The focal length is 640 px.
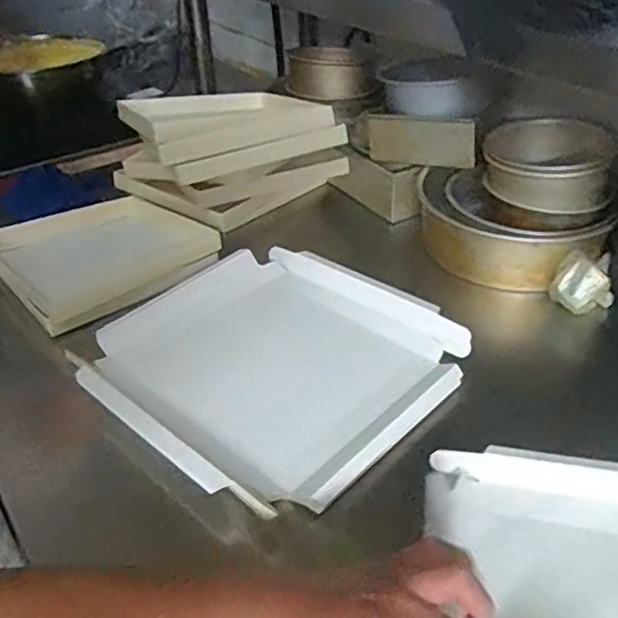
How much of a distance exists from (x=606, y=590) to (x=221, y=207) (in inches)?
24.46

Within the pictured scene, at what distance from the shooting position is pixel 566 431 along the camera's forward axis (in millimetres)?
679

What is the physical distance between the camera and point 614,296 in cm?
74.1

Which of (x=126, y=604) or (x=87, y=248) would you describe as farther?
(x=87, y=248)

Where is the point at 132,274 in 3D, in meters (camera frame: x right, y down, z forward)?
(-0.211, -0.042, 0.778)

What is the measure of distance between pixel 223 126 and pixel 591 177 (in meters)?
0.440

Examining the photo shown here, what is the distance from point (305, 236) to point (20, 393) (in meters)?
0.461

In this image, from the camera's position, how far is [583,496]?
529 mm

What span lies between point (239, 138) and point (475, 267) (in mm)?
324

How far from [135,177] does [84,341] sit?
30.5 centimetres

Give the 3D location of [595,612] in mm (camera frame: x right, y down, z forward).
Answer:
(207, 219, 457)

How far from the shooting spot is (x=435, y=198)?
2.923 feet

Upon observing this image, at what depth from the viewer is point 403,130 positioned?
89.5 centimetres

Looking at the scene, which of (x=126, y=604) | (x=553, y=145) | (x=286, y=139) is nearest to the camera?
(x=126, y=604)

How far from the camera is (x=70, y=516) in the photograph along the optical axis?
3.136ft

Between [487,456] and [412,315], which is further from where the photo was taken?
[412,315]

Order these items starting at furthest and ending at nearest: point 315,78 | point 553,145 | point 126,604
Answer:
1. point 315,78
2. point 553,145
3. point 126,604

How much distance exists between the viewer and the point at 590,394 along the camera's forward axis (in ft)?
2.278

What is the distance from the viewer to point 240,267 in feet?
2.594

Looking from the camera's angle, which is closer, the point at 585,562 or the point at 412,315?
the point at 585,562

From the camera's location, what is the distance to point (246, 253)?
2.618 feet

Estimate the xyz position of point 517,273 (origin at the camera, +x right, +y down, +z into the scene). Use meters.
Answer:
(0.248, -0.043, 0.756)

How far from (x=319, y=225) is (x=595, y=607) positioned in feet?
2.115
